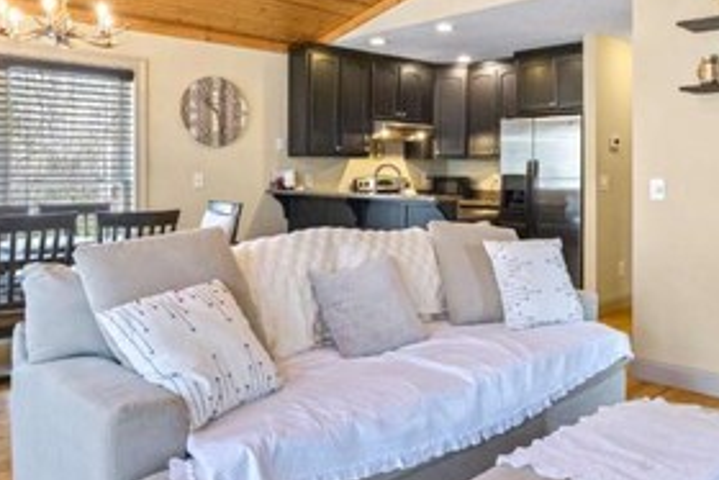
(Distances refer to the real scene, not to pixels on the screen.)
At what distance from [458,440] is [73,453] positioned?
1140 millimetres

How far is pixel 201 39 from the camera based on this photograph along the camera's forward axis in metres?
5.92

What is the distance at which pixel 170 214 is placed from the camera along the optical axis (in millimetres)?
4071

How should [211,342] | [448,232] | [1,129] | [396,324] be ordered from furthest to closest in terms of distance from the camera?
[1,129]
[448,232]
[396,324]
[211,342]

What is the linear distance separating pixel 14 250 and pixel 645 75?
3.58m

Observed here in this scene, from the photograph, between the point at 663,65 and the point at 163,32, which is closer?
the point at 663,65

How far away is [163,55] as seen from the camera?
5.74 m

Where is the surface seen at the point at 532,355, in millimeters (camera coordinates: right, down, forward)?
(681, 435, 2603)

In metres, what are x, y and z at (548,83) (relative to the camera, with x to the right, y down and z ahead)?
(1.76, -1.45, 5.97)

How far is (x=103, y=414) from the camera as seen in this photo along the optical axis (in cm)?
183

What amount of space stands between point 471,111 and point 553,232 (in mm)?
1805

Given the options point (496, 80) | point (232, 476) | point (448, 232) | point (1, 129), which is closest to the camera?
point (232, 476)

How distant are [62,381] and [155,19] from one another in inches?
165

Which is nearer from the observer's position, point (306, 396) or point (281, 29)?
point (306, 396)

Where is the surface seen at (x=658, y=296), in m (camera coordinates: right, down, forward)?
(1.78, 0.33, 3.88)

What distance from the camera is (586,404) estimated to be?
9.50 ft

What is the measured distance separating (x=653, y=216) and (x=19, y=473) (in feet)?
10.8

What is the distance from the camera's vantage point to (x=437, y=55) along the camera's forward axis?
6.73 metres

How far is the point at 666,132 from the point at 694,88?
1.07 feet

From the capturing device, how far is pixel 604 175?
5593 millimetres

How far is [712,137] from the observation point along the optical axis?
3.54 meters

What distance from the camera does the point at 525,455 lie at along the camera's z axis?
1898 mm

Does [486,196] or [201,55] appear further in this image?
[486,196]
